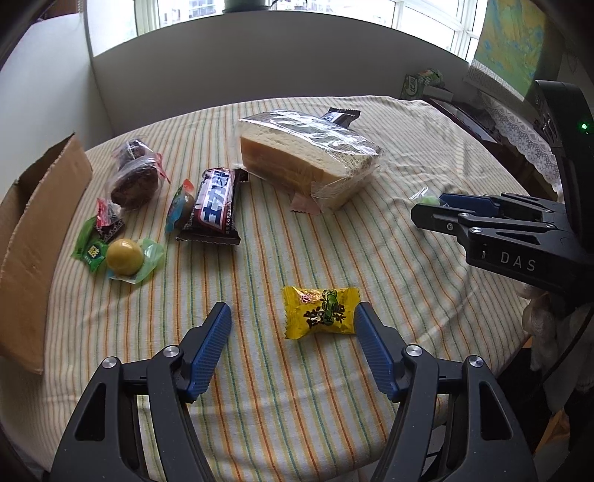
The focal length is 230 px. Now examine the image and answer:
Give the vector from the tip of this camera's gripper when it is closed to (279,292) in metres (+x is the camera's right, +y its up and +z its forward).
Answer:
(-0.007, 0.009, -0.007)

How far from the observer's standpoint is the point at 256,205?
16.1 cm

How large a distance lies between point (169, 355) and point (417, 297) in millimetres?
133

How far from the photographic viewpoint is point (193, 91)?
20.52 inches

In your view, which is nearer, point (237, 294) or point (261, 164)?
point (237, 294)

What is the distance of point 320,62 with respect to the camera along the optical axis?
0.544 m

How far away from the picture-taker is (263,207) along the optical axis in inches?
6.29

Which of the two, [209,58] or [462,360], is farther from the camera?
[209,58]

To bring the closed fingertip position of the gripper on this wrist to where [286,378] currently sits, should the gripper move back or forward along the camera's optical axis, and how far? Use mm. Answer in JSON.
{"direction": "back", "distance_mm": 33}

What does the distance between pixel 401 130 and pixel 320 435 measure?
32.3cm

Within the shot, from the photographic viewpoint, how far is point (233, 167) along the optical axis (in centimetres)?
18.8

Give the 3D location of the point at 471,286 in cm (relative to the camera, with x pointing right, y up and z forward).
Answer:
(12.7, -2.9, 12.4)

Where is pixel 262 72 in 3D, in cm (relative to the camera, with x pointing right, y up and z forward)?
(-9.1, 52.3, 54.0)

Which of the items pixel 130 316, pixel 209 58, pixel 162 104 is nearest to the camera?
pixel 130 316

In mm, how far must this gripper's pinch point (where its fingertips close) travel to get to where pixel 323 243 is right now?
43

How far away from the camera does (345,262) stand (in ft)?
0.444

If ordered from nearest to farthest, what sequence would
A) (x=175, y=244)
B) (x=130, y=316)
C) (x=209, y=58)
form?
(x=130, y=316) → (x=175, y=244) → (x=209, y=58)

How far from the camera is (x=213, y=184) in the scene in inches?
5.77

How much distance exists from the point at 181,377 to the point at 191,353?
0.035 ft

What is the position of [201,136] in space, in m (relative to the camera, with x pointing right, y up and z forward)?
(-0.102, 0.122, 0.221)

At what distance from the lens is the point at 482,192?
0.614 ft

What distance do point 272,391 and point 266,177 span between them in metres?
0.149

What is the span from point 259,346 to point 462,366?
3.70 inches

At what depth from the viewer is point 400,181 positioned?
185 millimetres

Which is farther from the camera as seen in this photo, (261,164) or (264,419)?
(261,164)

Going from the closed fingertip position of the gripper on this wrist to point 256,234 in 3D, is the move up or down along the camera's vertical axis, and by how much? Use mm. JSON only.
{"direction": "up", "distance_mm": 43}

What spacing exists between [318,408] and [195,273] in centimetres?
10.1
